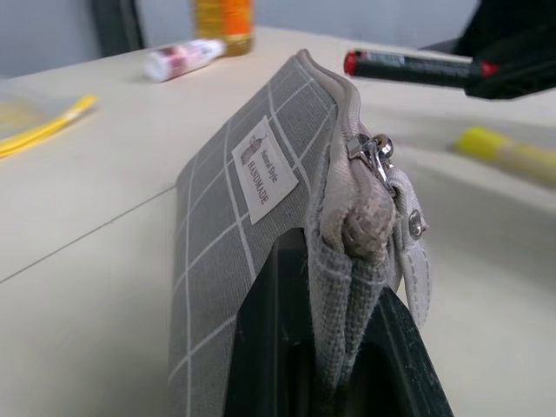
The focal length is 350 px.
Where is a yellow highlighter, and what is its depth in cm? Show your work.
Location: (483, 143)
Endpoints: (504, 168), (514, 142)
Span in the image = sqrt((514 - 504)**2 + (168 - 142)**2) = 28 px
Actual span ~ 2.4 cm
Distance from the camera = focal length * actual span / span in the image = 350 * 2.4 / 28 = 30.0 cm
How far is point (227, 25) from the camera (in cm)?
57.1
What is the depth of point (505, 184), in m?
0.282
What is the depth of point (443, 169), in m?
0.300
